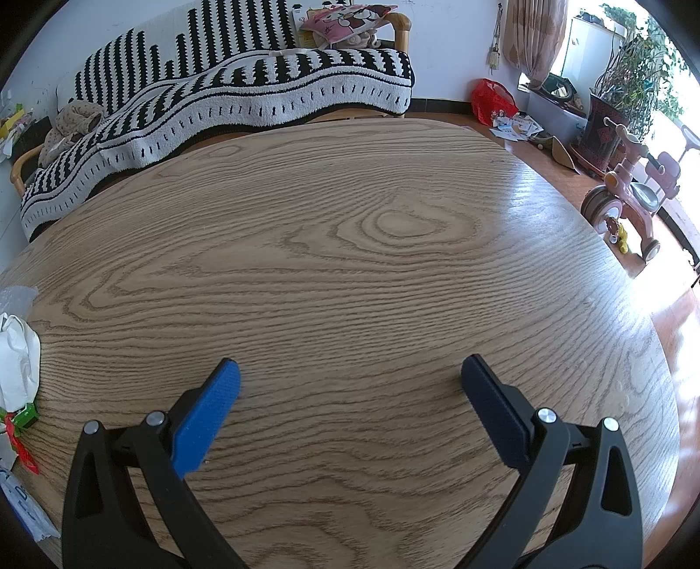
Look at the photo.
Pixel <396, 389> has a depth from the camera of 10.9 centimeters.
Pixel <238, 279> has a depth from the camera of 14.3 centimeters.
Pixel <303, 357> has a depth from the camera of 11.8 centimeters.
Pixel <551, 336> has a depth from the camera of 11.9 centimeters.
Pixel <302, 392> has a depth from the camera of 10.9 centimeters.
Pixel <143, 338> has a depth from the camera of 12.0 centimeters.
